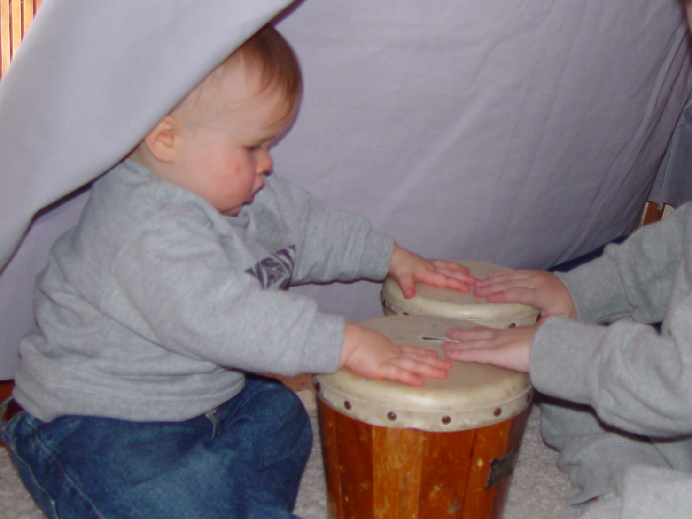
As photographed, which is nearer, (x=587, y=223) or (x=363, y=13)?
(x=363, y=13)

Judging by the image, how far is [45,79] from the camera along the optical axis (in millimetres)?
811

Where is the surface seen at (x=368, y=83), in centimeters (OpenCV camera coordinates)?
(3, -20, 108)

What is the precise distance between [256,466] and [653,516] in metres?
0.43

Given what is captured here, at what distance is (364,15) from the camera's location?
1022mm

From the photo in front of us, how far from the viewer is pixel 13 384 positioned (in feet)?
3.81

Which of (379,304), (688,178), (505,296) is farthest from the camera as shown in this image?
(688,178)

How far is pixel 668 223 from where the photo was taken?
1.14m

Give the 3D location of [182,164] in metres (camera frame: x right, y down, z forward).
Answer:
(-0.16, -0.09, 0.94)

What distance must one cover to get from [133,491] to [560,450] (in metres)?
0.50

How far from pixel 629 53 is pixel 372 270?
47 centimetres

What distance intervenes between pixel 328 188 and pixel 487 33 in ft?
0.89

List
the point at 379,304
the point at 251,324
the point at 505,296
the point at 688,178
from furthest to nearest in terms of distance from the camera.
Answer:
the point at 688,178 → the point at 379,304 → the point at 505,296 → the point at 251,324

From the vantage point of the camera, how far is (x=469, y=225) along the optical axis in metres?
1.29

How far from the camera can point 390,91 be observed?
1100mm

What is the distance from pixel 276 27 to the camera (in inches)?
39.8

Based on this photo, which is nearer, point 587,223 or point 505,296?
point 505,296

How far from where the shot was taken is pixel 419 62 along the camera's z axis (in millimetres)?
1085

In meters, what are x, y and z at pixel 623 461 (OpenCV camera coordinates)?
(0.31, 0.22, 1.00)

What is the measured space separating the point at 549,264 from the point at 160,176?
29.3 inches

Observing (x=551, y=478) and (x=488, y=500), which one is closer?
(x=488, y=500)

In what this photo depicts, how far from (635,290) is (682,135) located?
1.78ft

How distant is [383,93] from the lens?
1099 millimetres
